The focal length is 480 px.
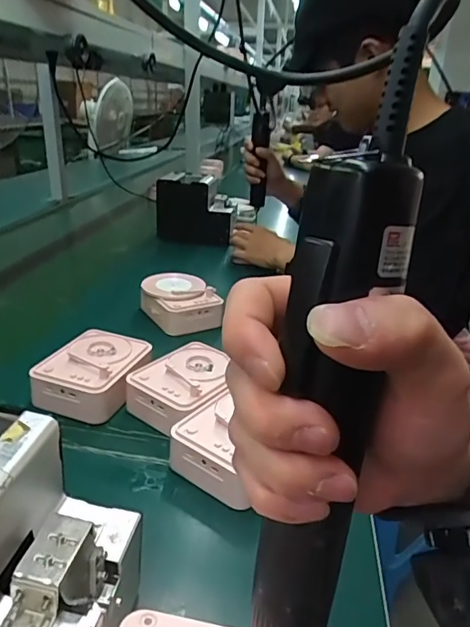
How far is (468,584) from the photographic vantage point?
0.191m

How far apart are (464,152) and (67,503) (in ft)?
2.984

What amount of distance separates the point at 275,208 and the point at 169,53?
544 millimetres

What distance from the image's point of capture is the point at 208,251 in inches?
46.50

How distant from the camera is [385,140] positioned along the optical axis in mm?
160

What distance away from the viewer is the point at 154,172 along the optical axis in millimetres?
2140

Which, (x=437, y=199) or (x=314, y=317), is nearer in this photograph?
(x=314, y=317)

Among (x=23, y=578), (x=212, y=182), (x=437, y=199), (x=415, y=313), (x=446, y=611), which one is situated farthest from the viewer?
(x=212, y=182)

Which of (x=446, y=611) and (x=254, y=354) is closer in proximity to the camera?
(x=254, y=354)

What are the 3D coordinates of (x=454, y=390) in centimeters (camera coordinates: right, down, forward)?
(7.4, 2.6, 16.2)

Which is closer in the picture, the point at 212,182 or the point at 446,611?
the point at 446,611

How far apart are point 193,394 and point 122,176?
1833 mm

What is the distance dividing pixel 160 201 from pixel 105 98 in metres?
1.727

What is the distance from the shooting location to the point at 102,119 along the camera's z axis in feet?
8.397

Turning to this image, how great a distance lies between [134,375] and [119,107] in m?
2.418

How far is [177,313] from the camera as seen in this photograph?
715 mm

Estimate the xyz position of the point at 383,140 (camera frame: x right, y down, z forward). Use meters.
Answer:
(0.050, -0.058, 0.160)

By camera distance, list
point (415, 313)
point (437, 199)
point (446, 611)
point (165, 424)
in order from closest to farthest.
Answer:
point (415, 313) < point (446, 611) < point (165, 424) < point (437, 199)

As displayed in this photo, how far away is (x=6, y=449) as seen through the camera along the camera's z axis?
0.271m

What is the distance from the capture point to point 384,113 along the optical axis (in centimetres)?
15.9

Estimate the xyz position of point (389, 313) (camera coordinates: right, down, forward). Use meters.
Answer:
(0.046, 0.000, 0.143)

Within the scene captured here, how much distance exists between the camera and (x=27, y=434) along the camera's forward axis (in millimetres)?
282

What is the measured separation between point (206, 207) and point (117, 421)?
2.339ft
